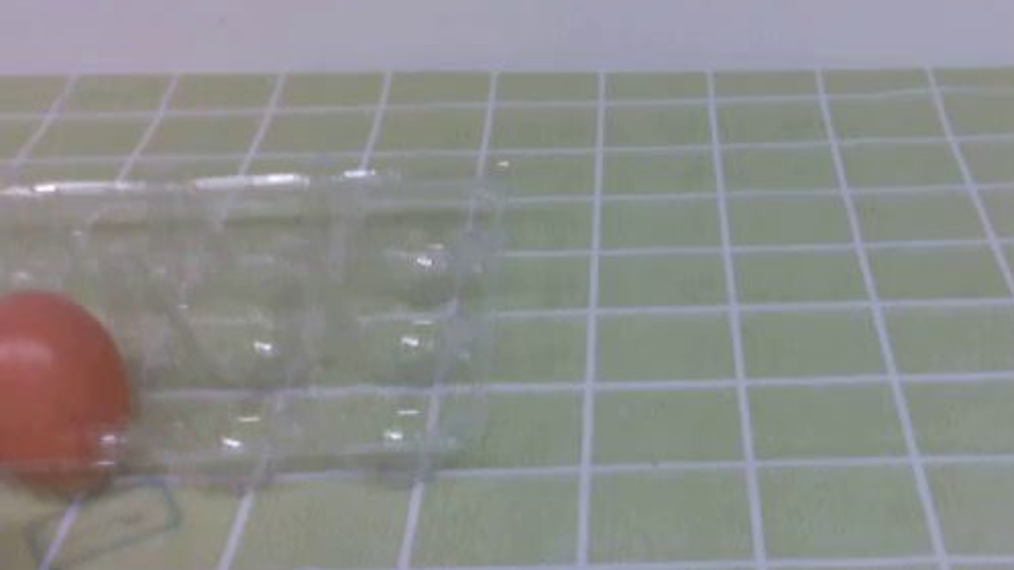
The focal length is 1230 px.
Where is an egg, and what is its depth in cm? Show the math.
Position in the image: (66, 385)
Endpoints: (66, 298), (66, 491)
Apparent size = 491 − 298 = 193 px
Physical size ≈ 5.5 cm
Depth = focal length × physical size ÷ apparent size = 1230 × 5.5 ÷ 193 = 35.1 cm
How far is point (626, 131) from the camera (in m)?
0.521
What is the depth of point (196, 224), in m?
0.467
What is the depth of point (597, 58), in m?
0.560
